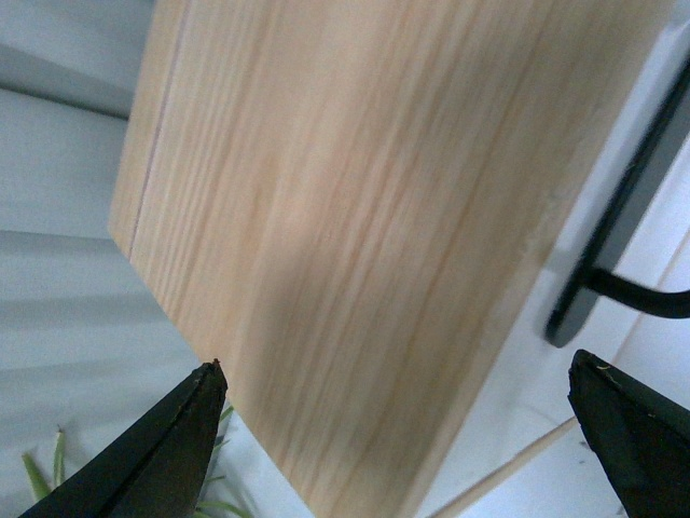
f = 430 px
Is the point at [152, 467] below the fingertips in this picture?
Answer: yes
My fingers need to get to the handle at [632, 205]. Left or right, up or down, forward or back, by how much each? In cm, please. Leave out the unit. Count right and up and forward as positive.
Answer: 6.6, 2.7, 2.7
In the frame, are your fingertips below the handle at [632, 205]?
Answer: yes
